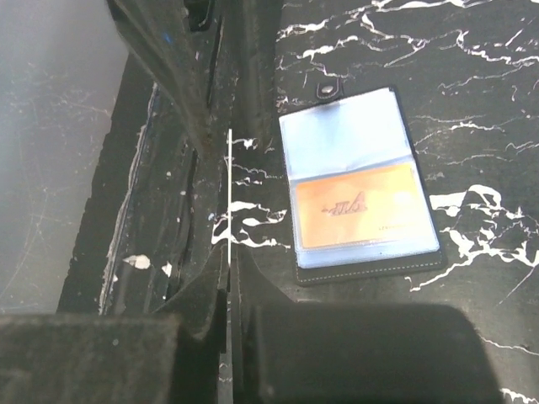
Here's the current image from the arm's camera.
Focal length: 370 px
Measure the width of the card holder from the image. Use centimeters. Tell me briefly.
In reality, the card holder is 9.6 centimetres wide.
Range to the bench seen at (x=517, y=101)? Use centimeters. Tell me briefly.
The bench lies at roughly 26.6 centimetres from the camera.
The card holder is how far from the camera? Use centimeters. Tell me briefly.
The card holder is at a depth of 27.9 centimetres.
